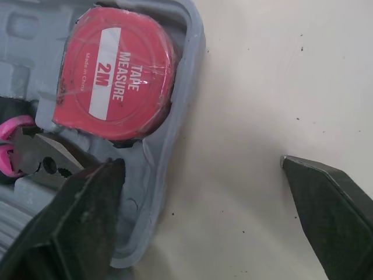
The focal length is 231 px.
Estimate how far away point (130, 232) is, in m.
0.107
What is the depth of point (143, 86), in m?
0.092
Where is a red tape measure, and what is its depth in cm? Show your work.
Pixel: (119, 81)
Edge pixels: (106, 138), (128, 11)
Size in pixels = sqrt((128 - 106)^2 + (138 - 11)^2) = 129 px
Actual size ≈ 5.4 cm
Distance from the camera = focal length * actual size / size in pixels = 231 * 5.4 / 129 = 9.7 cm
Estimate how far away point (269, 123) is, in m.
0.099
